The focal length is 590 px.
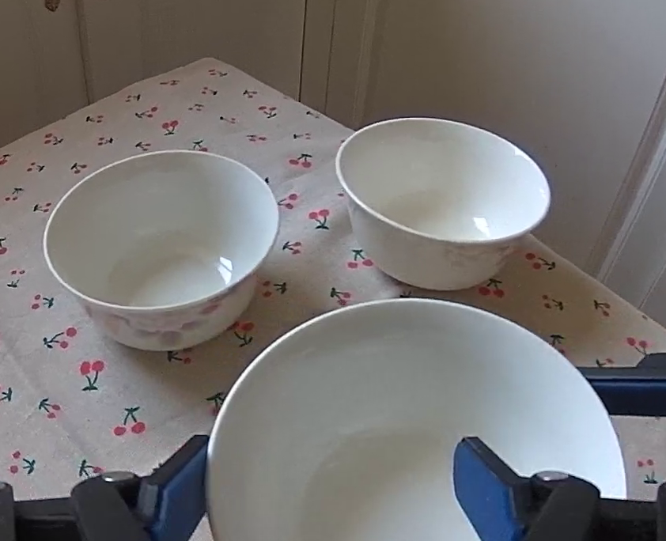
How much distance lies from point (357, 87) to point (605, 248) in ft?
1.464

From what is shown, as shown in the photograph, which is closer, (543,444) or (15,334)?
(543,444)

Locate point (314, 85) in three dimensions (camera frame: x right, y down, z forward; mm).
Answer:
(-31, -310, 955)

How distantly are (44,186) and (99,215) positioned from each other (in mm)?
106

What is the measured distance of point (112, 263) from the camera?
0.953 feet

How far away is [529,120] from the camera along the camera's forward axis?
70.8 centimetres

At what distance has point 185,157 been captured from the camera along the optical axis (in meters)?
0.293

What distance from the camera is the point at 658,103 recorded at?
572 millimetres

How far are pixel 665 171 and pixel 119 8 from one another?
26.45 inches

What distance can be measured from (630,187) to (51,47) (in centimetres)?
70.6

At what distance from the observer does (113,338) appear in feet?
0.830

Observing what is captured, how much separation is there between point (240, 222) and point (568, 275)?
186 mm

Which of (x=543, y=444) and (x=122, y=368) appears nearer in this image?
(x=543, y=444)

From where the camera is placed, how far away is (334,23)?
0.856 meters

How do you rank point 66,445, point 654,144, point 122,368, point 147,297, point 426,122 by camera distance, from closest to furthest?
point 66,445 → point 122,368 → point 147,297 → point 426,122 → point 654,144

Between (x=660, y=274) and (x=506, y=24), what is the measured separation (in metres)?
0.365

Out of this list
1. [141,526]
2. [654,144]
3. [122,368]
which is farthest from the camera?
[654,144]

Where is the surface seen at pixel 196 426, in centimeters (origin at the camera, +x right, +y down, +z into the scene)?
(-5.8, 6.6, 24.0)

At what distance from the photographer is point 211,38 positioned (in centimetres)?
76.6

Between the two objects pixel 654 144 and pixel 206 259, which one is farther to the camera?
pixel 654 144

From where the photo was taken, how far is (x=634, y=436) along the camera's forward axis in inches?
9.74

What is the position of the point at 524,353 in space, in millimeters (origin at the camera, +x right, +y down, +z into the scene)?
(56, 24, 166)

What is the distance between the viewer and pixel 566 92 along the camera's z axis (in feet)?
2.140
